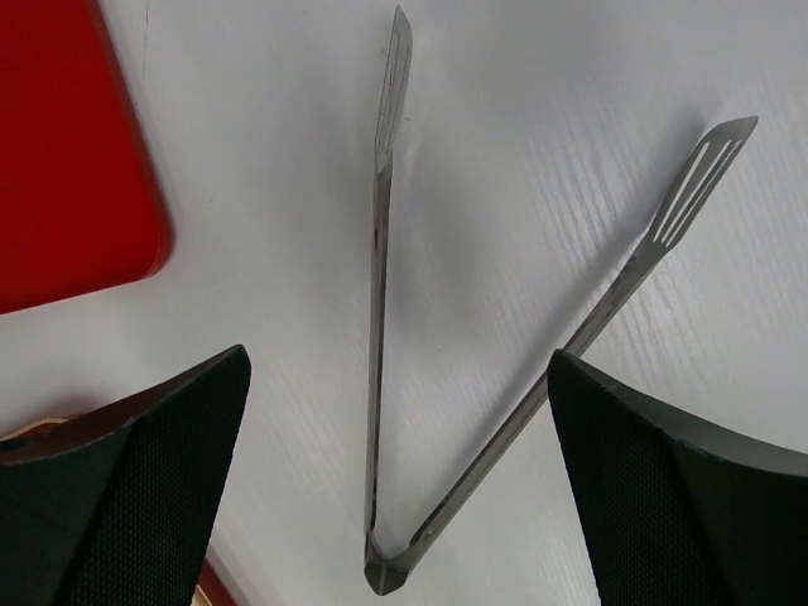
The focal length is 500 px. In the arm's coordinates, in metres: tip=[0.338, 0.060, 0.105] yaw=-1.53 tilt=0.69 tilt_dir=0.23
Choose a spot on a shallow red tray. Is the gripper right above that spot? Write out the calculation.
Shallow red tray: pixel (82, 208)
Where the gripper would land: (429, 302)
Offset right in the image ≈ -0.174 m
Offset up in the image ≈ 0.043 m
Image right, in the arm's axes = (cos(yaw), sin(yaw)) = (cos(-1.53), sin(-1.53)) = (0.041, -0.999)
Image up, in the arm's axes = (-sin(yaw), cos(yaw)) = (0.999, 0.041)
Move = offset right * image right + offset up * image up = -0.174 * (0.041, -0.999) + 0.043 * (0.999, 0.041) = (0.036, 0.176) m
Target = tip + move = (0.338, 0.060) + (0.036, 0.176) = (0.374, 0.236) m
Length of the move = sqrt(0.036^2 + 0.176^2) = 0.180 m
Lined up (within 0.02 m)? 0.180 >= 0.02, so no
